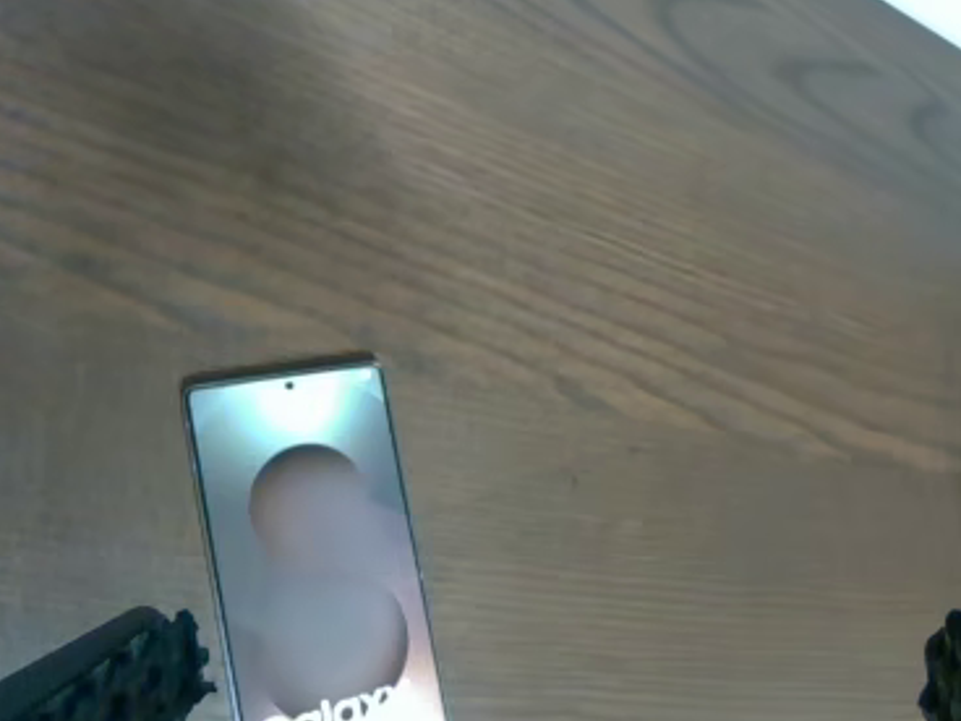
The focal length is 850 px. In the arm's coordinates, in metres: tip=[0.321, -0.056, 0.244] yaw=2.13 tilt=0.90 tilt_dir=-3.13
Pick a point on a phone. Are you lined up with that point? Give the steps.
Phone: at (335, 688)
Spot straight below the gripper: (171, 615)
Offset right in the picture ≈ 0.060 m
Offset up in the picture ≈ -0.027 m
Picture right, in the arm's axes = (cos(yaw), sin(yaw)) = (cos(2.13), sin(2.13)) = (-0.531, 0.848)
Picture up, in the arm's axes = (-sin(yaw), cos(yaw)) = (-0.848, -0.531)
Move = offset right × picture right + offset up × picture up = 0.060 × (-0.531, 0.848) + (-0.027) × (-0.848, -0.531) = (-0.009, 0.065) m
Goal = tip + move = (0.321, -0.056) + (-0.009, 0.065) = (0.312, 0.009) m
Length of the move = √((-0.009)² + 0.065²) = 0.066 m
Lined up (within 0.02 m)? 0.066 ≥ 0.02, so no
